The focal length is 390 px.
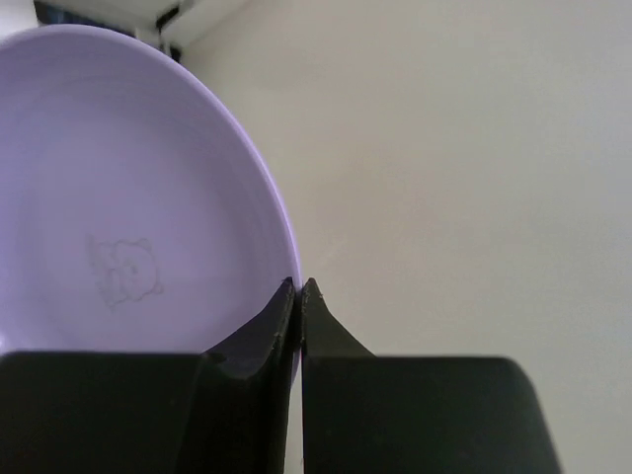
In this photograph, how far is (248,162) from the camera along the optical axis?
16.4cm

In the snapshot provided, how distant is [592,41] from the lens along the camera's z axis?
0.314m

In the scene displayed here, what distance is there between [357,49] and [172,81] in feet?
1.039

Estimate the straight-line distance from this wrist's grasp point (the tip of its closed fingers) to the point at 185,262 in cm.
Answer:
7.1

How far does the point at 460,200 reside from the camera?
1.272 ft

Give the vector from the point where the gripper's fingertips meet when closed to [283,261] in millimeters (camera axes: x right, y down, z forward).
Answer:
(-7, -9, 14)

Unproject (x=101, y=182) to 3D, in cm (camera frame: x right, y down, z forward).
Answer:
(-10.7, -3.0, 19.0)

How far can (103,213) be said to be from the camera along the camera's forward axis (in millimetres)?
195

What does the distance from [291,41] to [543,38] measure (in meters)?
0.273

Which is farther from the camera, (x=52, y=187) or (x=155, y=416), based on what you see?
(x=52, y=187)

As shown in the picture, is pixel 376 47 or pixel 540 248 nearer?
pixel 540 248

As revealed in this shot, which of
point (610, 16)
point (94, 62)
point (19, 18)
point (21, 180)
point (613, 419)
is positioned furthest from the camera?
point (19, 18)

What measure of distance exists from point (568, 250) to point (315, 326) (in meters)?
0.336

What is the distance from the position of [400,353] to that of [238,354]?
15.77 inches

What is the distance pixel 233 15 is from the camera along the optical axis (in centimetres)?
51.0

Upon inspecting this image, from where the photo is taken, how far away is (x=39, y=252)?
0.678ft

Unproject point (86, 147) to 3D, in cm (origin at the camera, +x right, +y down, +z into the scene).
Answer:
(-11.1, -4.6, 18.5)

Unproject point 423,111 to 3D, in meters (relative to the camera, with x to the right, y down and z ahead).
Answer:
(0.110, -0.135, 0.395)

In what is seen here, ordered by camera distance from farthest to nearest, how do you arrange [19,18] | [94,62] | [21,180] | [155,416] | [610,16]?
[19,18] → [610,16] → [21,180] → [94,62] → [155,416]

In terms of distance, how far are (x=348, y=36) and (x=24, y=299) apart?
39.3cm

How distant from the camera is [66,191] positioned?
0.637 feet

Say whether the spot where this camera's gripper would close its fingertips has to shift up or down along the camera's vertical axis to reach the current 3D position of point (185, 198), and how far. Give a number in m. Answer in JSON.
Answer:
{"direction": "up", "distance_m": 0.038}

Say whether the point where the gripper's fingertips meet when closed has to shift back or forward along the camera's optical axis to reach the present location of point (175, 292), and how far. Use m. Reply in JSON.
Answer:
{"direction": "forward", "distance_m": 0.044}

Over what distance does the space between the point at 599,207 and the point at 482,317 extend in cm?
14.4

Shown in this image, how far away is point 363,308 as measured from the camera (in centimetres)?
46.5

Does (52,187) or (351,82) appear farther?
(351,82)

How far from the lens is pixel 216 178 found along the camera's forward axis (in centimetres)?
17.7
